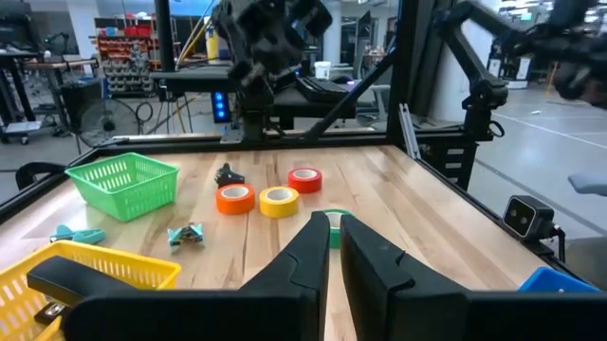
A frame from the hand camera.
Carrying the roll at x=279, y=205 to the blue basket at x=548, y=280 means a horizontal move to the right in the frame.
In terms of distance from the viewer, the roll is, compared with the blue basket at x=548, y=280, farther.
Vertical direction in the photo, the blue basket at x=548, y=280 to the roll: up.
